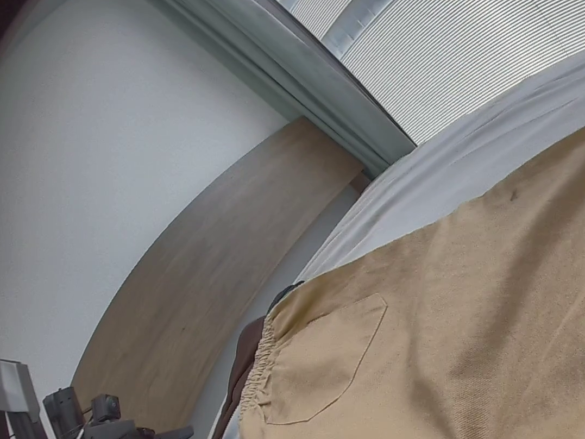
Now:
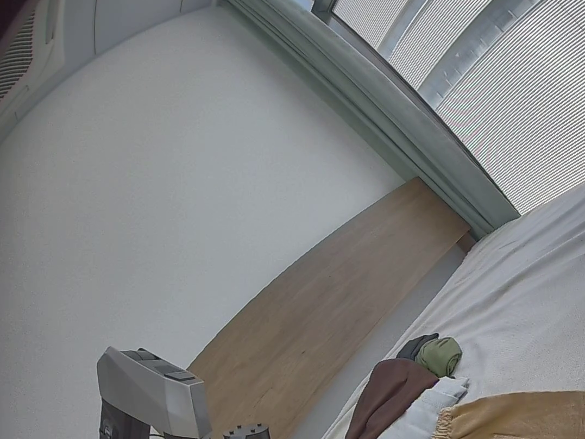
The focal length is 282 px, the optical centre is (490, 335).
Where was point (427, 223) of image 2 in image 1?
[313, 165]
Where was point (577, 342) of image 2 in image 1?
hidden
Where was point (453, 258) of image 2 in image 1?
[345, 201]
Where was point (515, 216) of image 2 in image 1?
[412, 149]
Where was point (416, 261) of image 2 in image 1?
[301, 207]
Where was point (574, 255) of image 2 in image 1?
[445, 167]
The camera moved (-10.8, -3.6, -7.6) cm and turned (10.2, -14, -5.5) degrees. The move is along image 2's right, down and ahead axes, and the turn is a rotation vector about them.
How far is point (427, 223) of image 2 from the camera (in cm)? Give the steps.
Same point in image 1: (313, 165)
Lens distortion: too large to triangulate
Depth ≈ 127.2 cm
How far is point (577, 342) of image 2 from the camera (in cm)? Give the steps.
Same point in image 1: hidden, so can't triangulate
Depth ≈ 35.2 cm
